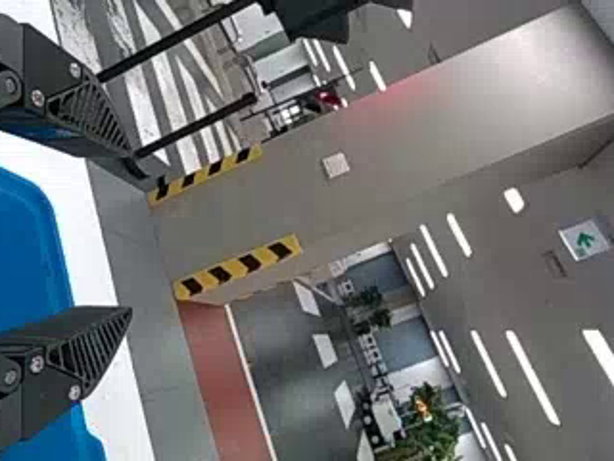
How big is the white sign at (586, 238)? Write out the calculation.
Physical span ≈ 25.6 cm
Edge pixels: (566, 247), (603, 232)
Span in the image = √((603 − 566)² + (247 − 232)²) = 40 px
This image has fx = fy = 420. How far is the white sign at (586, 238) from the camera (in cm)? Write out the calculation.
Distance = focal length × physical span / span in the image = 420 × 25.6 / 40 = 268.8 cm
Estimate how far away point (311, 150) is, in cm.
245.1
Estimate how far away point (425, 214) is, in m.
2.61
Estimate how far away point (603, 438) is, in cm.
435.3
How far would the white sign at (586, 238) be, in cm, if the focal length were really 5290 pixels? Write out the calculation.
Distance = focal length × physical span / span in the image = 5290 × 25.6 / 40 = 3385.6 cm
